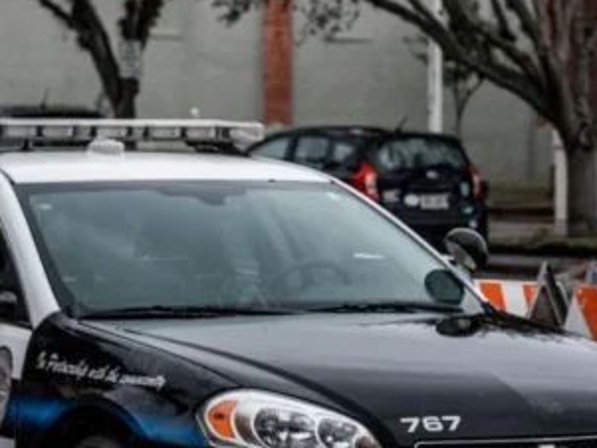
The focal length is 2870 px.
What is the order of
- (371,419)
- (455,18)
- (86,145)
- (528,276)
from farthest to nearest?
(455,18), (528,276), (86,145), (371,419)

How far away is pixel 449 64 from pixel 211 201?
178 ft

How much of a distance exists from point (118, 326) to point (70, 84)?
2342 inches

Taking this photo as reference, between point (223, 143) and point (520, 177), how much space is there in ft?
198

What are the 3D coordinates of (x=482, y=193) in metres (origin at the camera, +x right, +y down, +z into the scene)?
(2.22, -0.37, 34.44)

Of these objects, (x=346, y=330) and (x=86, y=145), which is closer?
(x=346, y=330)

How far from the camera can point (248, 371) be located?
8.16 meters

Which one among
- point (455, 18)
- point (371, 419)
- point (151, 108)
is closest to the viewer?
point (371, 419)

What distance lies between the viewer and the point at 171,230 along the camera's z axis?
30.6 feet

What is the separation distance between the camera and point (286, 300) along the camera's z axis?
9.11m

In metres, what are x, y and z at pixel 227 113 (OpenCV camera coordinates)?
(-1.73, -2.67, 69.62)

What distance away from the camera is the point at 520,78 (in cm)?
3789

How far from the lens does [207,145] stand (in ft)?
34.8

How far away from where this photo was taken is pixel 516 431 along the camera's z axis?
803 cm

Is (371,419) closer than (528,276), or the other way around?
(371,419)

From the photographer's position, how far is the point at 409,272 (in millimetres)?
9508

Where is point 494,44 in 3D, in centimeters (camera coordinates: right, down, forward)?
(256, -234, 3744)

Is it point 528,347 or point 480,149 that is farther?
point 480,149

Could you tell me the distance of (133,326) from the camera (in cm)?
872

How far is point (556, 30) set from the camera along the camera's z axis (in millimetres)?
36830

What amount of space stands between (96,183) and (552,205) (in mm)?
42847

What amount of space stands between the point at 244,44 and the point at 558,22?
32.9 meters

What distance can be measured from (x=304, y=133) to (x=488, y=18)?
1436 inches
